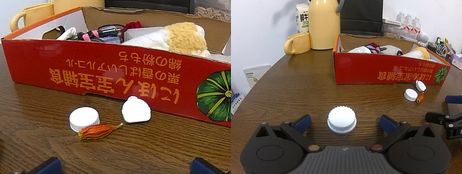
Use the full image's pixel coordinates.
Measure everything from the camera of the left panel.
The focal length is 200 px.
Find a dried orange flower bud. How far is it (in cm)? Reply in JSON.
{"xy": [97, 130], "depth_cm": 17.7}
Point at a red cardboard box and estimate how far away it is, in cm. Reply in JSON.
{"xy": [127, 77], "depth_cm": 19.6}
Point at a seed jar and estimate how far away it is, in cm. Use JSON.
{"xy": [211, 2], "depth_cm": 42.7}
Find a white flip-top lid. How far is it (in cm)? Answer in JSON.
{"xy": [136, 110], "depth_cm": 19.5}
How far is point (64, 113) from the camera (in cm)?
21.1
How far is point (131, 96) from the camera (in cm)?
21.0
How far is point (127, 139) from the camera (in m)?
0.18
